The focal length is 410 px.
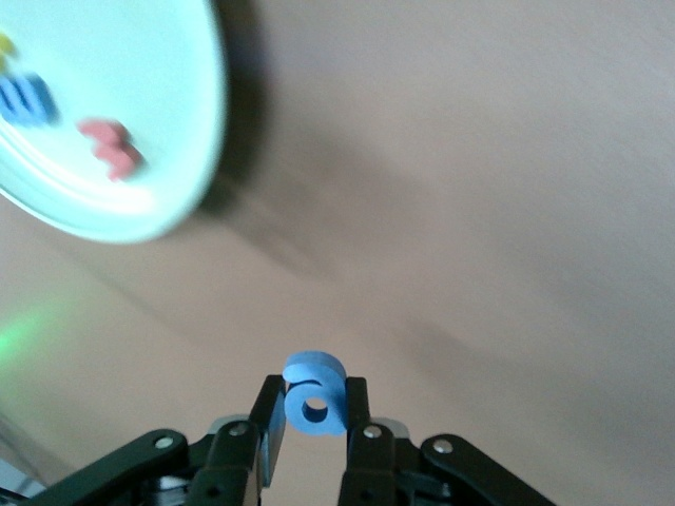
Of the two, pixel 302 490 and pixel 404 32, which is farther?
pixel 302 490

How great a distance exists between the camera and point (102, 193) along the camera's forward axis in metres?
0.24

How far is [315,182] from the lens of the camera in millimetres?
207

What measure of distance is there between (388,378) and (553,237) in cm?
13.3

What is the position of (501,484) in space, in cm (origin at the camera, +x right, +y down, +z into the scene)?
(3.7, 5.3, 9.4)

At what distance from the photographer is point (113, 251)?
278 millimetres

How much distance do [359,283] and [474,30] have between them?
13.3 cm

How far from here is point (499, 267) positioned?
0.20 metres

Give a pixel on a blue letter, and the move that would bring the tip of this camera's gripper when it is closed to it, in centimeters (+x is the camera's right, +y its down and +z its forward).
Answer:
[27,100], offset (-16.0, -14.8, 5.6)

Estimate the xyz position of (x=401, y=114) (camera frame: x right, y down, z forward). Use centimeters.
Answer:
(2.6, -6.3, 17.9)

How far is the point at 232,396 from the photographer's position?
1.055 ft

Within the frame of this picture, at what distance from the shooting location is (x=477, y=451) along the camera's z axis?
10.8 centimetres

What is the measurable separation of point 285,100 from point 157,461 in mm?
154

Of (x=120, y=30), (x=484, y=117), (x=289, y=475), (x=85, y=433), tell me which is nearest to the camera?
(x=484, y=117)

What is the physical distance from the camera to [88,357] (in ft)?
1.17

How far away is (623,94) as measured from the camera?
15.2cm

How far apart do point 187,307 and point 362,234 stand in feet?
0.47

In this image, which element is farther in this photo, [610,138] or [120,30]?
[120,30]
